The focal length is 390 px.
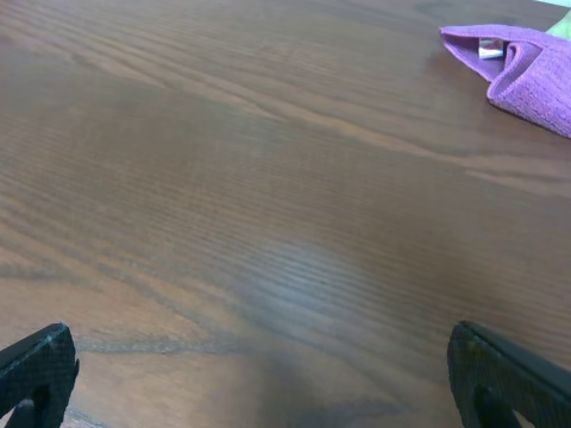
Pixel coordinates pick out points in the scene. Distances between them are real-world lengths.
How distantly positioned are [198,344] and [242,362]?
2.5 cm

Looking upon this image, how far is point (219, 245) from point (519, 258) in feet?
0.629

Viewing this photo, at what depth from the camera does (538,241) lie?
0.880ft

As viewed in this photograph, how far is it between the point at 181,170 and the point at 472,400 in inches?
8.76

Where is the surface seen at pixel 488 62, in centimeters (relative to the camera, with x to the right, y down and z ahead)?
(19.0, -14.3, 37.6)

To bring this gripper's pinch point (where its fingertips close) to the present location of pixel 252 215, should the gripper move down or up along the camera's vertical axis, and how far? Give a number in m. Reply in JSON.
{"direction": "up", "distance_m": 0.033}

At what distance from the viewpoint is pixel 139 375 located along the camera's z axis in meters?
0.186

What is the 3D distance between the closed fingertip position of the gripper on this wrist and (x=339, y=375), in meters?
0.120

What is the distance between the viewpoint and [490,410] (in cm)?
8.6

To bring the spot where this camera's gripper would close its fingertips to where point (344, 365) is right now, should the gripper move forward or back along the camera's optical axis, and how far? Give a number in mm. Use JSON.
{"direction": "forward", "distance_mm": 108}

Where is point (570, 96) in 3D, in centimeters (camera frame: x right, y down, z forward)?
(22.7, -9.4, 32.4)

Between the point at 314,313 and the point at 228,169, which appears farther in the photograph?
the point at 228,169

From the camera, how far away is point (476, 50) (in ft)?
1.257

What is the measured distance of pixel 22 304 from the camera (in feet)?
0.645

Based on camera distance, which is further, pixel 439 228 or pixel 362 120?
pixel 362 120

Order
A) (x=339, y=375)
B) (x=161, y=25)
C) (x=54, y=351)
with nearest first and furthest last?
(x=54, y=351) < (x=339, y=375) < (x=161, y=25)

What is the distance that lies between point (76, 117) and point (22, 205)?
0.086 meters

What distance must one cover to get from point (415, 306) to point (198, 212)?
0.143 meters

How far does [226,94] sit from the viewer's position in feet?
1.048

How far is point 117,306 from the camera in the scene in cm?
20.4

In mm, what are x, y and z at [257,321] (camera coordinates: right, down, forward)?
(-16, 59, 210)

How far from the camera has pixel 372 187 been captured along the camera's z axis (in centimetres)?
27.9

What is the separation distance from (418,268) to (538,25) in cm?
38.6

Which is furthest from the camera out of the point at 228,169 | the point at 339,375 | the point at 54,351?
the point at 228,169

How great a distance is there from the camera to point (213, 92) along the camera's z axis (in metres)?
0.320

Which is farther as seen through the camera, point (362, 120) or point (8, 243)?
point (362, 120)

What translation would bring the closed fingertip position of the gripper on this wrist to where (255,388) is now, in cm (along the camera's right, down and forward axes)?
(-0.8, 5.2, 9.5)
